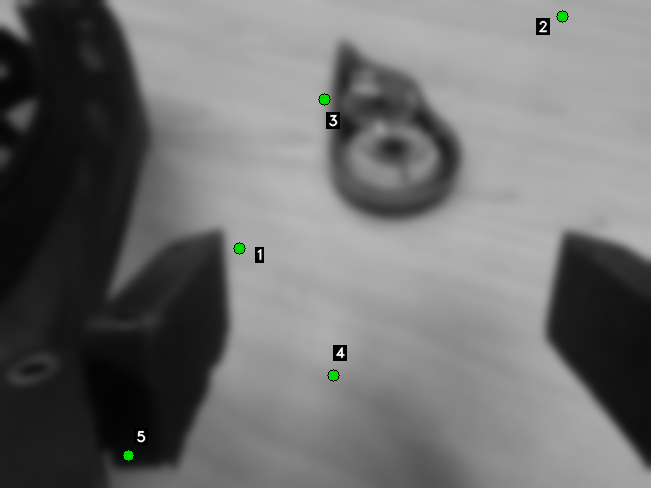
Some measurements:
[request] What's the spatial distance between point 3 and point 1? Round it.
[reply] 9 centimetres
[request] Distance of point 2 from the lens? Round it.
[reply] 26 centimetres
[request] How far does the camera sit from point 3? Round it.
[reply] 22 centimetres
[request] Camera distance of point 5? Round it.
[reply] 7 centimetres
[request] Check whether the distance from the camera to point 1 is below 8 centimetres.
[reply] no
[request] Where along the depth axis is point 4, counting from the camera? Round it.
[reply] 14 centimetres
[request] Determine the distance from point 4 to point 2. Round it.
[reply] 23 centimetres
